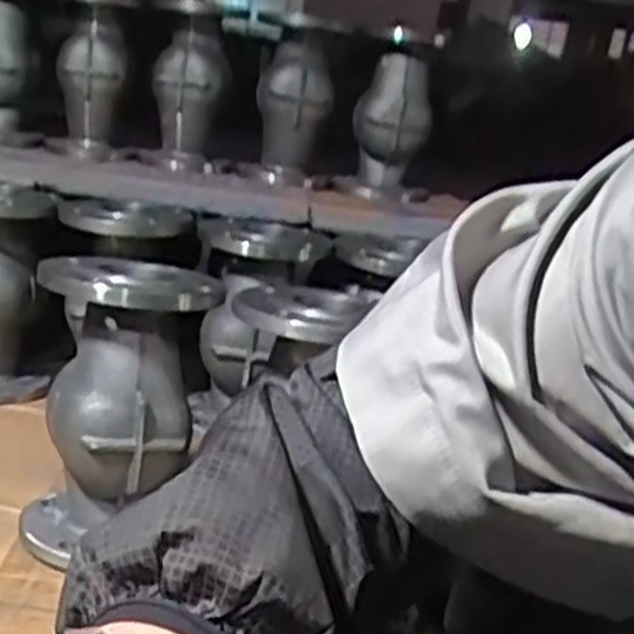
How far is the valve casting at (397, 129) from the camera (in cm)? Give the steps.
Edges: (424, 61), (362, 182)
Real span ≈ 23.6 cm
Span in pixels = sqrt((424 - 362)^2 + (182 - 61)^2) = 136 px
Focal length ≈ 910 px
Depth = focal length * real span / span in pixels = 910 * 23.6 / 136 = 157.9 cm
